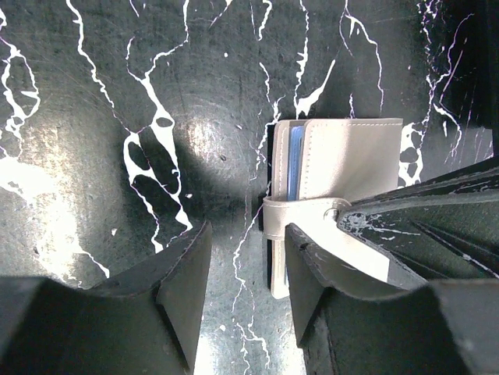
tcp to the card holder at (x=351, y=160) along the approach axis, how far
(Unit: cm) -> The gripper's remaining advance to be level with the card holder at (x=351, y=160) is 4 cm.
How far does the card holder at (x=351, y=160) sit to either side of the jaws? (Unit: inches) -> Measured sideways from the fingers, the position of the card holder at (x=351, y=160) is 2 in to the right.
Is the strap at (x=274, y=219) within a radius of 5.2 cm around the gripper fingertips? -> yep
